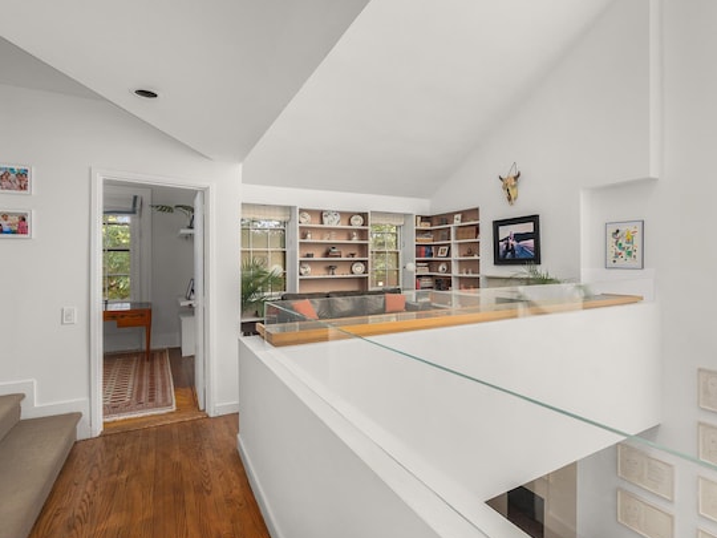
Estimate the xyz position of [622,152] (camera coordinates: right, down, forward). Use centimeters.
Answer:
(256, -113, 380)

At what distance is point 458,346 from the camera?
2003 millimetres

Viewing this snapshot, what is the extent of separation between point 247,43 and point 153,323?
5.42 m

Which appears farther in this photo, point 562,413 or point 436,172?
point 436,172

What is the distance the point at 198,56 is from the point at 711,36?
413 cm

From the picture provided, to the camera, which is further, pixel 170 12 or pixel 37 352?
pixel 37 352

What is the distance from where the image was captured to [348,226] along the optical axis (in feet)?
20.1

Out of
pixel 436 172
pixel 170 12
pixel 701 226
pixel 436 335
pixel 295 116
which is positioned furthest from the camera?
pixel 436 172

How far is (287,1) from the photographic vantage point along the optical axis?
139 centimetres

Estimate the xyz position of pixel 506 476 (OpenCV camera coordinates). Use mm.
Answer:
(276, 384, 748)

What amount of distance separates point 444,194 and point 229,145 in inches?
157

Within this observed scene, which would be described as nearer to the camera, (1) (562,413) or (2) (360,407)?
(1) (562,413)

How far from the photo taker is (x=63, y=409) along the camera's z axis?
303cm

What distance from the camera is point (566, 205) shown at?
4.43 metres

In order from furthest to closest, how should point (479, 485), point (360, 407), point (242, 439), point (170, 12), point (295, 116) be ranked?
point (295, 116), point (242, 439), point (170, 12), point (360, 407), point (479, 485)

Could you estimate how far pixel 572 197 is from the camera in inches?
171

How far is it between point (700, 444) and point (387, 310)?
71.4 inches

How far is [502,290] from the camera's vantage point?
2.86 metres

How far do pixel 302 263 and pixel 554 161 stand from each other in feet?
11.7

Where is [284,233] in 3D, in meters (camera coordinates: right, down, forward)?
(-1.07, -0.53, 6.08)

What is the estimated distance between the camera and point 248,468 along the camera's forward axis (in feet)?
8.09

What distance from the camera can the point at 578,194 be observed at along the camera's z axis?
168 inches

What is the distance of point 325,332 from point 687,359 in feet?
11.3
